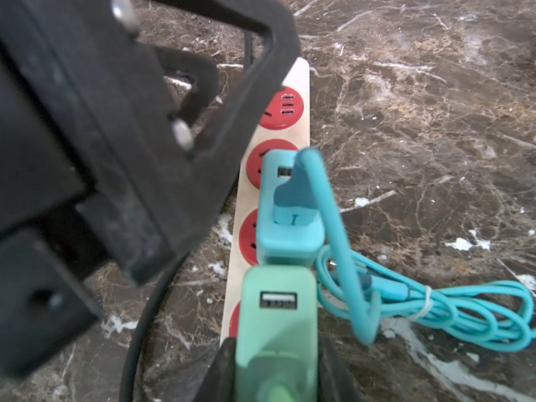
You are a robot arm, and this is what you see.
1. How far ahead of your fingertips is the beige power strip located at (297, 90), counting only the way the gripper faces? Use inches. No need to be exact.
6
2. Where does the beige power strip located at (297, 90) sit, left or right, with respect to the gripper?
right
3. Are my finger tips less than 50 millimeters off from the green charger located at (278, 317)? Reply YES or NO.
YES
